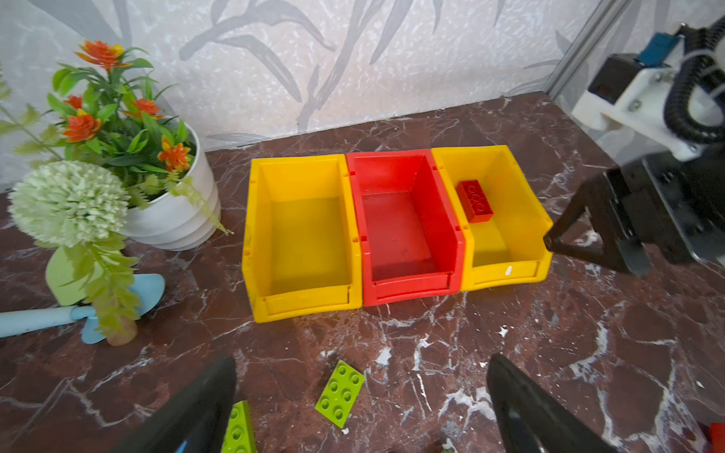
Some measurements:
Would the red lego near (474, 202) appear on the left or right if this photo were shown unmirrored? Format: JSON
=> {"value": "right"}
If a photographer sorted just the red lego near (474, 202) and the lime green lego near (346, 381) into near and far layers, would the red lego near (474, 202) go in the foreground or the background? Format: JSON
=> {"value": "the background"}
Which direction, right or left, is a sideways-moving arm going if it passes over the red lego near (474, 202) before the lime green lego near (346, 381)? Format: JSON
=> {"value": "left"}
With focus locked on the lime green lego near (346, 381), does the red lego near (474, 202) sit behind the focus or in front of the focus? Format: JSON
=> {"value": "behind the focus"}
